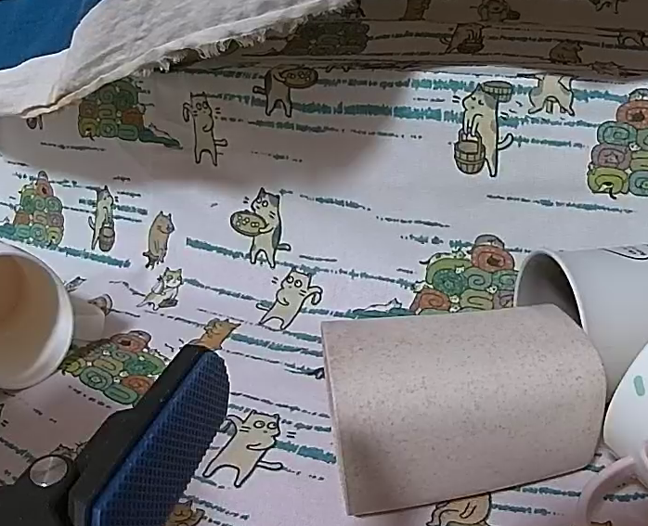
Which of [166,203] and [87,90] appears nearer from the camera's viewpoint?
[87,90]

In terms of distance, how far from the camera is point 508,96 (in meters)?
0.297

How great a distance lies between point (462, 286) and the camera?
34.5 cm

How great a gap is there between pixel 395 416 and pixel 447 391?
0.020 m

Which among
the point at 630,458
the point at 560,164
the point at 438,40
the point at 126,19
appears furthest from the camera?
the point at 438,40

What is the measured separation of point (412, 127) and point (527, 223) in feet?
0.292

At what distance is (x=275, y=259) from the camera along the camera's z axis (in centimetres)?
39.3

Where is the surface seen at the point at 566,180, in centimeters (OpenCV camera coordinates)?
(13.7, -4.6, 29.9)

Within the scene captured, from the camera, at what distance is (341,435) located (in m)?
0.187

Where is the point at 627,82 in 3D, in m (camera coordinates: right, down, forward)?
(0.165, -0.099, 0.270)

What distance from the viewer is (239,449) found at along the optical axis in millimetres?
259

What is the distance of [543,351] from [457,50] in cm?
25.0

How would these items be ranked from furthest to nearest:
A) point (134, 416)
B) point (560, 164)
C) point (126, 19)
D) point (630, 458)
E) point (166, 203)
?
point (166, 203) → point (560, 164) → point (126, 19) → point (630, 458) → point (134, 416)

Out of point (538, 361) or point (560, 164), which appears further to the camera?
point (560, 164)

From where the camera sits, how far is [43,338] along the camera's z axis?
1.067 ft

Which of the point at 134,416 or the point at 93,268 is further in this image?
the point at 93,268

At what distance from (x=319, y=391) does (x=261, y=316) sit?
0.291ft

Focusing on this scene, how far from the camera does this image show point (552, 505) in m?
0.205

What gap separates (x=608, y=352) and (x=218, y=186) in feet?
0.933

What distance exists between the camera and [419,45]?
1.268ft

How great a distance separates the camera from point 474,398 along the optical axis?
0.190 metres

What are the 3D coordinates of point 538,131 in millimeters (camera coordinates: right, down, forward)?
(119, -73, 296)

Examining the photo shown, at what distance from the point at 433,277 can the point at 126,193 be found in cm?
25.2
